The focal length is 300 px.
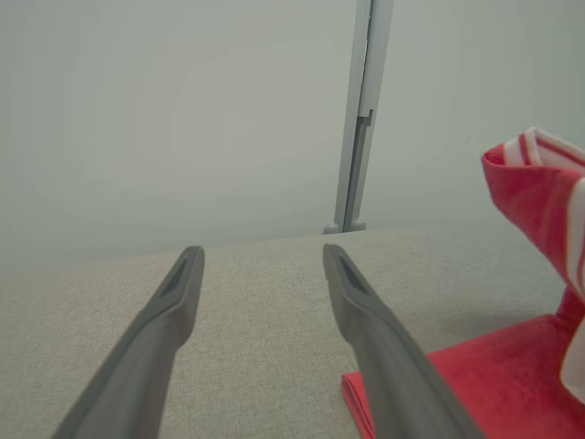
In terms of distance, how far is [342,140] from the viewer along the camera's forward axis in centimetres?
66.6

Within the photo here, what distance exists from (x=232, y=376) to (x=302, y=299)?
0.328 feet

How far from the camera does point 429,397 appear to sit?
0.06m

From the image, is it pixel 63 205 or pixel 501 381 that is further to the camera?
pixel 63 205

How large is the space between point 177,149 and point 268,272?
35.1 cm

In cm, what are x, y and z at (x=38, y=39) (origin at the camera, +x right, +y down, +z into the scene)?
(-39.1, -27.8, 41.4)

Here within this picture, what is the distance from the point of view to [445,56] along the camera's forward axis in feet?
2.12

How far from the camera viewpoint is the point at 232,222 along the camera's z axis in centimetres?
66.2

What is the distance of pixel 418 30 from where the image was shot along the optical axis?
0.61m

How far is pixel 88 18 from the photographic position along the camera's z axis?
0.43 m

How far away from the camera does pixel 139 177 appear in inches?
21.88

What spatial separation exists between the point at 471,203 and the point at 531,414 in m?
0.77

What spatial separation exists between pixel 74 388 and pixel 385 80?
0.70m

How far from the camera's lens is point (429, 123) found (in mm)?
709

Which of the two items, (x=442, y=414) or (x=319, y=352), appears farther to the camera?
(x=319, y=352)

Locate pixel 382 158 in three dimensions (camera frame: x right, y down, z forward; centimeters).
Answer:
(21.1, -14.3, 72.2)

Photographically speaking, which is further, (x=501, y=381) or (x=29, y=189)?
(x=29, y=189)

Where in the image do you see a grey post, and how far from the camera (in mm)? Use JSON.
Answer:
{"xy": [363, 116], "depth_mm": 666}

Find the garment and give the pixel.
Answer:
(543,201)
